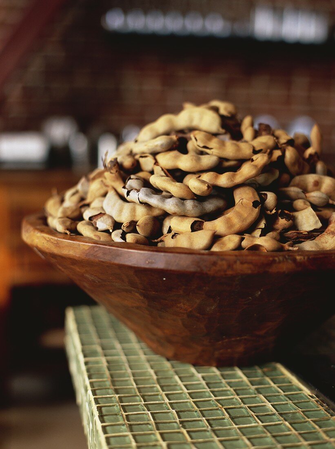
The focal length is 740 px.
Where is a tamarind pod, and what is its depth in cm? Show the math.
Position in the image: (176, 203)
Edges: (126, 197), (223, 207)
Span in the image = √((223 - 126)² + (207 - 197)²) = 98 px
Real span ≈ 11.0 cm
Distance = focal length × real span / span in the image = 740 × 11.0 / 98 = 83.1 cm
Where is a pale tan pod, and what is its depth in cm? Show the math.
Position in the image: (92, 232)
Edges: (76, 224), (111, 241)
Span in the image = √((111 - 76)² + (241 - 224)²) = 39 px
Real span ≈ 4.3 cm
Distance = focal length × real span / span in the image = 740 × 4.3 / 39 = 81.6 cm
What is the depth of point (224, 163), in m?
0.863
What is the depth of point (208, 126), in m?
0.920
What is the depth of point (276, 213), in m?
0.832
